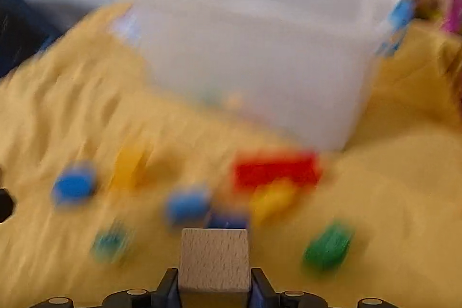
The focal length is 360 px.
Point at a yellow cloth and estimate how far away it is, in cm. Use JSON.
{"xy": [405, 182], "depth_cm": 29.3}
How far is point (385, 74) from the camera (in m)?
0.372
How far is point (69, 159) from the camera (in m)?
0.321
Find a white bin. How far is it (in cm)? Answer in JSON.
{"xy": [285, 42], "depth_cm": 26.7}
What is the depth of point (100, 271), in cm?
23.9
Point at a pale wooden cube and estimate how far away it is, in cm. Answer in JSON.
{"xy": [213, 271], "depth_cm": 12.6}
